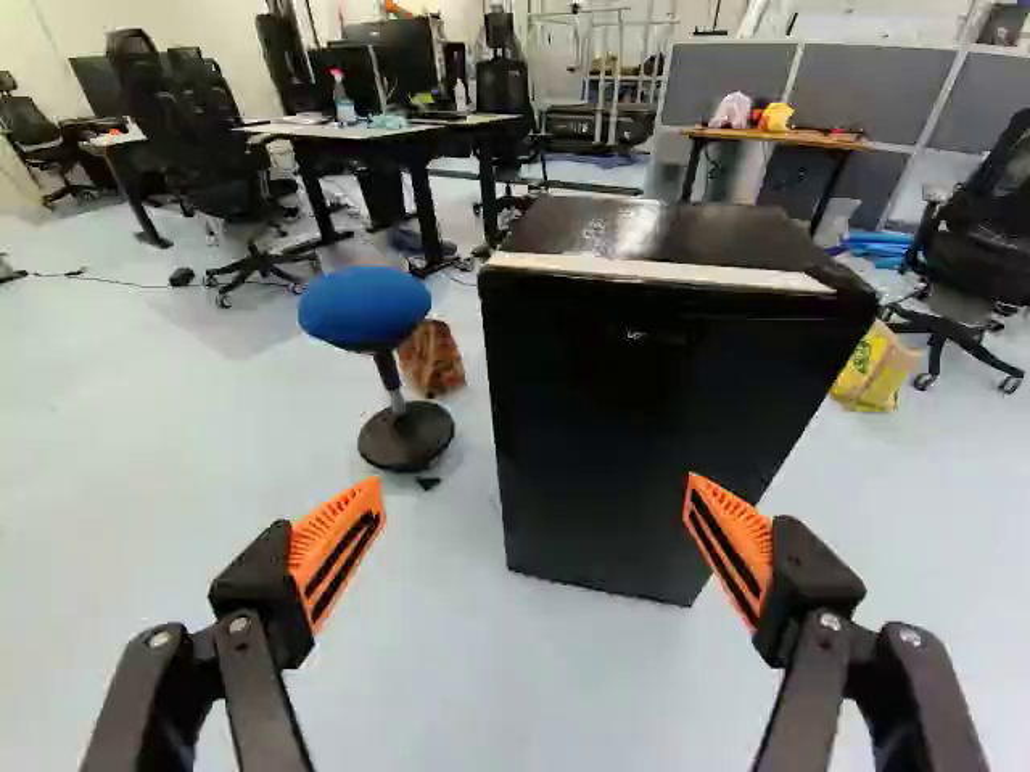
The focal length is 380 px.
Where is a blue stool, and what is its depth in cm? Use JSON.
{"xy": [362, 309], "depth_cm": 86.0}
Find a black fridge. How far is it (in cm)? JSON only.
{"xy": [670, 341], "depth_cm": 48.1}
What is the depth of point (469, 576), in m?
0.99
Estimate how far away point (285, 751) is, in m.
0.08
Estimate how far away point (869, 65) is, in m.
2.14
